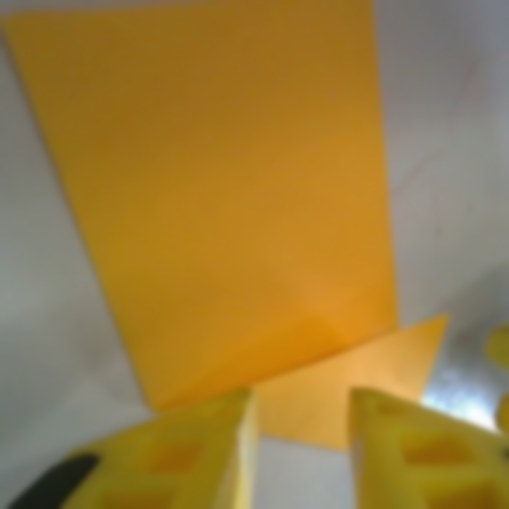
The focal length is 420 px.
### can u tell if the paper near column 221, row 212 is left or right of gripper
Left, as far as I can tell.

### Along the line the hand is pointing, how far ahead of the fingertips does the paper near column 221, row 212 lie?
Approximately 43 mm.

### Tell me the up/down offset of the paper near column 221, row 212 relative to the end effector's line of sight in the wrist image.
Go 31 mm up.

